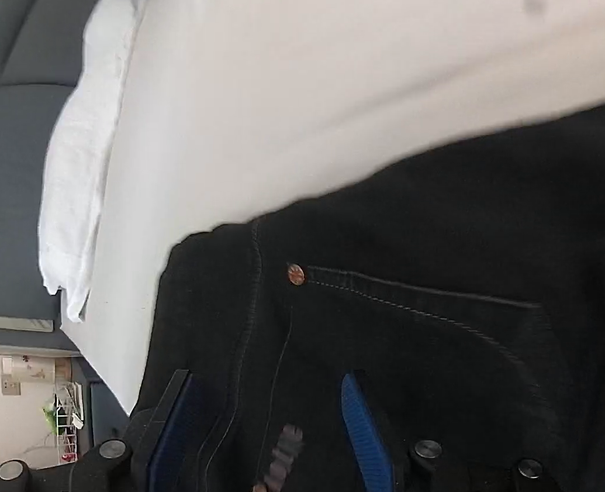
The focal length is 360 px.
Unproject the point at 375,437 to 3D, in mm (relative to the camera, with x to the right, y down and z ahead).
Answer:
(19, 48, 82)

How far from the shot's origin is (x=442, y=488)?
0.192ft

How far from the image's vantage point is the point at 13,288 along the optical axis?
1.002 metres

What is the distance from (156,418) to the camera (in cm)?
8.3

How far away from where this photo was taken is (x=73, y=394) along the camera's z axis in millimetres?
1097

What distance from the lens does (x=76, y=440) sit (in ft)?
3.569

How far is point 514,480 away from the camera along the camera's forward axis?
0.195 feet

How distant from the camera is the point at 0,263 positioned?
0.961 m

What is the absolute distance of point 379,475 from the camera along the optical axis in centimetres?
7.3

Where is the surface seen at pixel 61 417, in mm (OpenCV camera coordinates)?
(-940, 643, 1071)

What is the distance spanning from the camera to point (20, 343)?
3.450 feet

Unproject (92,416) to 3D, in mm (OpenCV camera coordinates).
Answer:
(-753, 591, 1039)
